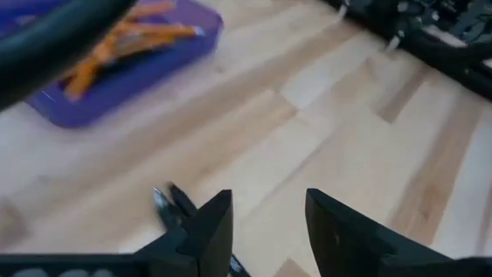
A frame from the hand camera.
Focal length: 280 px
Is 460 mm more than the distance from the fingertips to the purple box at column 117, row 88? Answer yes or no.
yes
